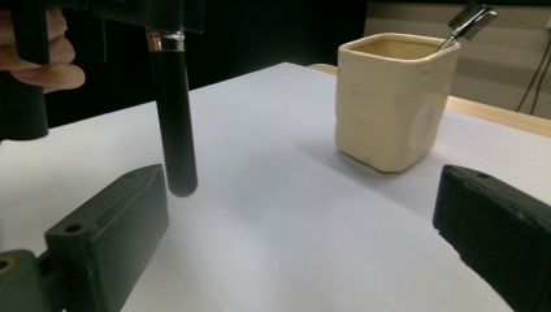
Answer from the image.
Width of the cup please. [cm] Tell me briefly.
=> Best guess: 9.5cm.
I'm curious how long the cup is. [cm] Tell me briefly.
=> About 13.4cm.
